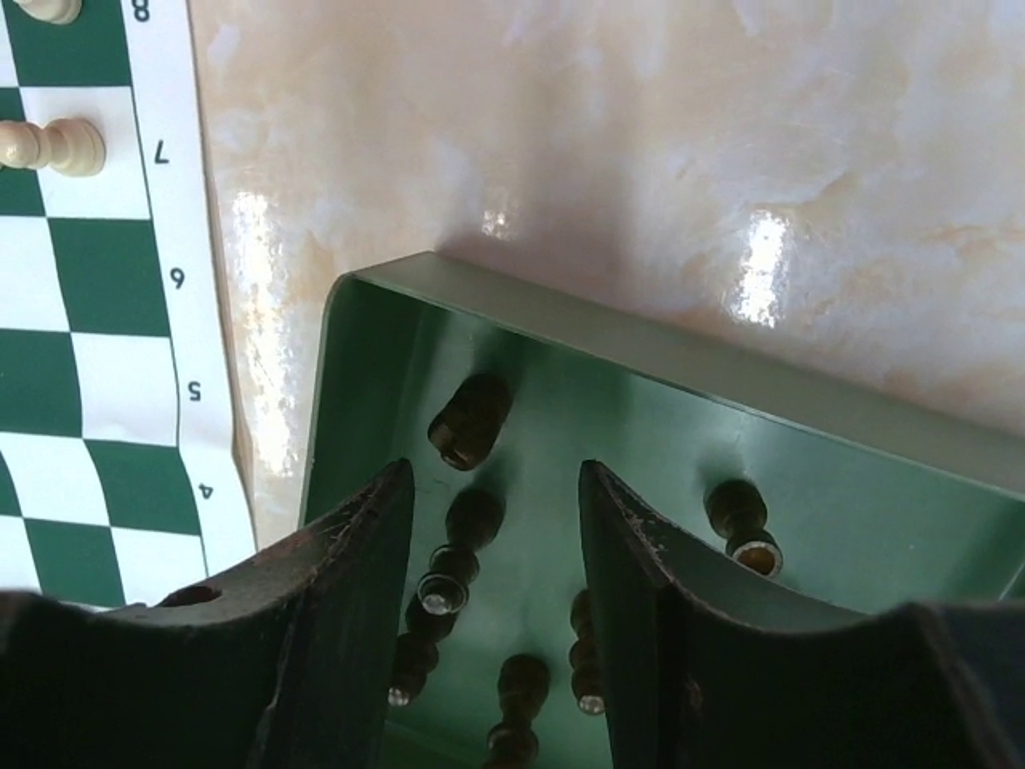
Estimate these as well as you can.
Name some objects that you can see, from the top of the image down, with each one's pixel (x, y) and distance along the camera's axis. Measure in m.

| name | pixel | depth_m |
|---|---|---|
| beige chess piece | [68, 146] | 0.177 |
| dark brown chess piece | [465, 431] | 0.158 |
| green and white chessboard | [120, 483] | 0.222 |
| green plastic box | [875, 502] | 0.182 |
| dark brown chess piece | [735, 510] | 0.176 |
| dark brown chess piece | [474, 519] | 0.189 |
| dark brown chess piece | [522, 681] | 0.211 |

